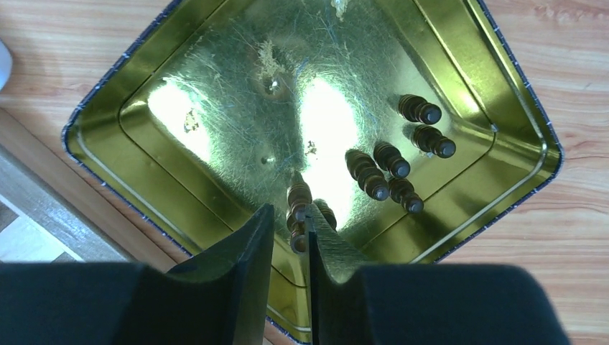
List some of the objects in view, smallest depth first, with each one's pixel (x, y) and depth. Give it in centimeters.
silver metal frame: [21, 190]; 16.2 cm
dark metal bolt: [415, 108]; 17.0 cm
gold metal tray: [209, 118]; 17.8 cm
dark metal bolt: [296, 228]; 17.9 cm
dark metal bolt: [362, 167]; 18.0 cm
dark metal bolt: [428, 139]; 18.0 cm
dark metal bolt: [387, 156]; 18.1 cm
dark metal bolt: [402, 191]; 18.9 cm
dark metal bolt: [299, 195]; 19.0 cm

